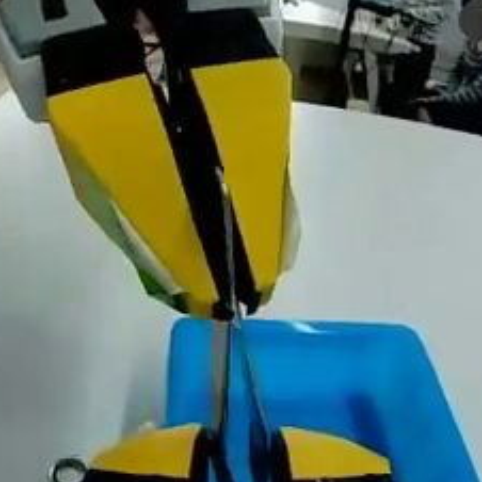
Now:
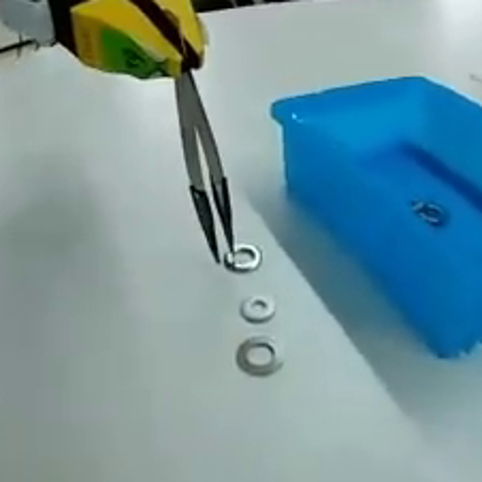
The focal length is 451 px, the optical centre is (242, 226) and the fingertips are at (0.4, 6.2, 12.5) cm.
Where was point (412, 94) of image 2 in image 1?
[385, 348]
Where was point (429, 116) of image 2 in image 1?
[396, 380]
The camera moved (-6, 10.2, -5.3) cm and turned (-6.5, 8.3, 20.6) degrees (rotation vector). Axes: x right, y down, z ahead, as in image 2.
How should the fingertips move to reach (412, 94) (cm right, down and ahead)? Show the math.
In image 1: (385, 348)
Lens distortion: too large to triangulate
Estimated depth ≈ 28.2 cm
Right of the camera ≈ 11.5 cm
Down from the camera ≈ -8.9 cm
From the fingertips = (right, down, depth) − fingertips = (11.5, -8.9, 28.2) − (0.4, 6.2, 12.5) = (11.1, -15.1, 15.7) cm
Between the fingers? no
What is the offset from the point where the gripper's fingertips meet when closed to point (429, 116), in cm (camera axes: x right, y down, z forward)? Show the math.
In image 1: (396, 380)
Lens distortion: too large to triangulate
Estimated depth ≈ 28.1 cm
Right of the camera ≈ 12.7 cm
Down from the camera ≈ -7.5 cm
From the fingertips = (right, down, depth) − fingertips = (12.7, -7.5, 28.1) − (0.4, 6.2, 12.5) = (12.3, -13.7, 15.6) cm
Between the fingers? no
